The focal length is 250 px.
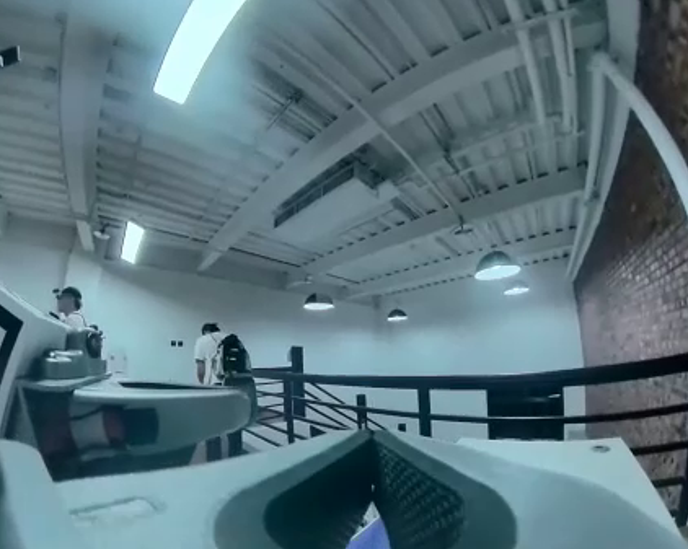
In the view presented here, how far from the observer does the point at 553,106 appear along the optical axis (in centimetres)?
136.4

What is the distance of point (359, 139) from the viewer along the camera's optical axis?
178.5cm

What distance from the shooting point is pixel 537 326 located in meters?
4.527

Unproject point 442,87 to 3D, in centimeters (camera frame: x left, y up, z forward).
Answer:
(-57.9, 120.6, 131.5)

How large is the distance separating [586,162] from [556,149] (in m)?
0.532

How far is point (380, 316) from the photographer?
6369 millimetres

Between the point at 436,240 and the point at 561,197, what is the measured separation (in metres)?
2.143

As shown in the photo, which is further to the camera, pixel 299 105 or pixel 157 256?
pixel 157 256

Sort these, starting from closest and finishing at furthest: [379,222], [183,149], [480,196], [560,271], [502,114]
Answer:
1. [502,114]
2. [183,149]
3. [480,196]
4. [379,222]
5. [560,271]

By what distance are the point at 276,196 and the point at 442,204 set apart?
81.74 inches

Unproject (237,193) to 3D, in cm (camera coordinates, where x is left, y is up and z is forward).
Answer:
(126.9, 97.8, 284.0)

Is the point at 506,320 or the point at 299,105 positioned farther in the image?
the point at 506,320

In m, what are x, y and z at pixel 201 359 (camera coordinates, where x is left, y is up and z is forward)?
(1.316, -0.733, 2.032)

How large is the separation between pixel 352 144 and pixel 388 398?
5.811 meters

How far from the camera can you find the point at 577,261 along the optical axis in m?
3.329

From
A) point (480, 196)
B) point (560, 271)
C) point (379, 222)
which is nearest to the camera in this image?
point (480, 196)

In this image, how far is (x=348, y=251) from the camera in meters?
4.234

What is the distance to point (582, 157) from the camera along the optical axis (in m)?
1.900

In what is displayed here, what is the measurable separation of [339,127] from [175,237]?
3216 millimetres

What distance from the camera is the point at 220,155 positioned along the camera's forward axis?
7.421 feet

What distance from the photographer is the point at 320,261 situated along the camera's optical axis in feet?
15.418

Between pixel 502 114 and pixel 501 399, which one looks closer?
pixel 502 114

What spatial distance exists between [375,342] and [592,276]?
4.926 metres
